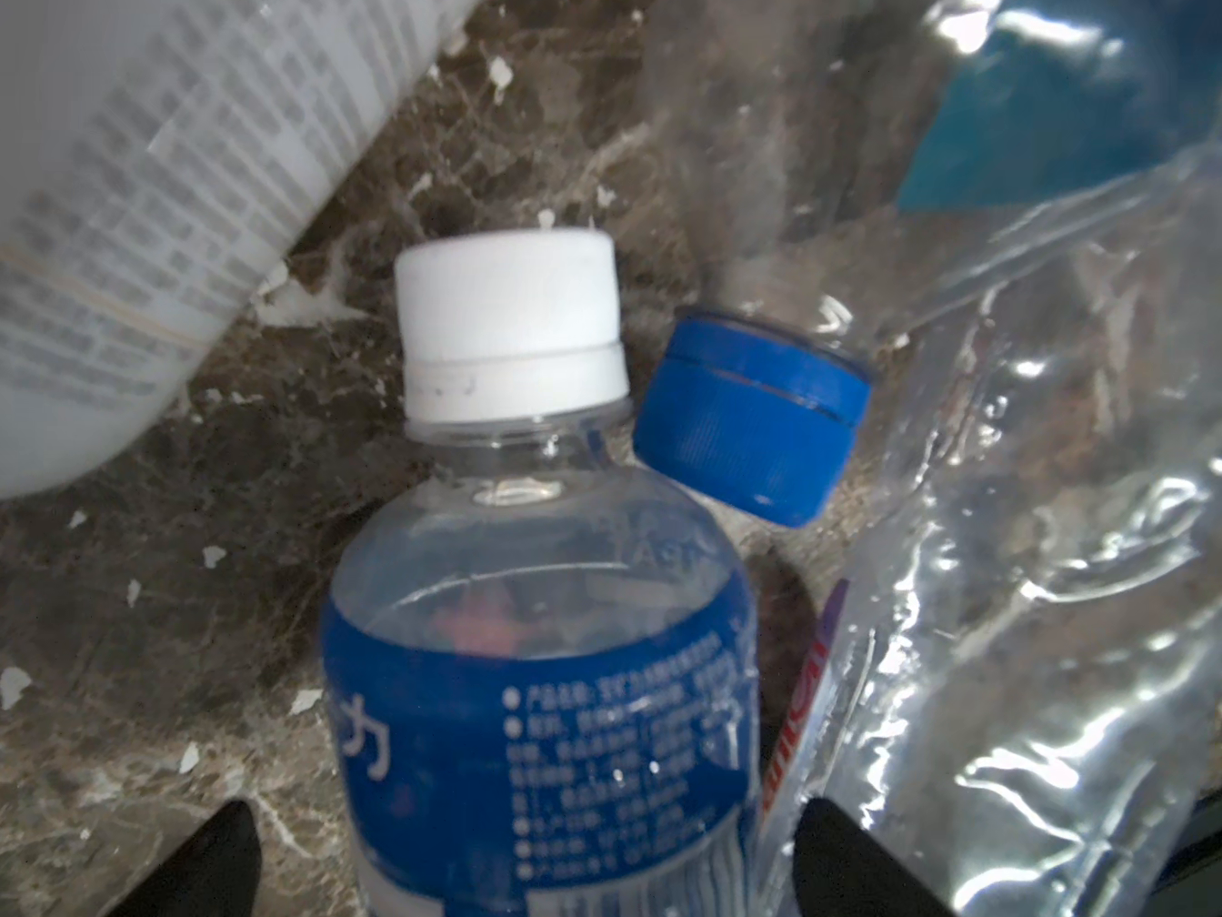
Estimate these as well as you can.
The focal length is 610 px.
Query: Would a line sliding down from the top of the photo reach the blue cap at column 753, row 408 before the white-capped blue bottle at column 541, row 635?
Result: yes
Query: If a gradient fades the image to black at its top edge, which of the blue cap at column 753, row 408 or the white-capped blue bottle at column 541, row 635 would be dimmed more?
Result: the blue cap
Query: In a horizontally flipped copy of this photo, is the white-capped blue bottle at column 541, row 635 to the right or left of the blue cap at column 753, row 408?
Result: right
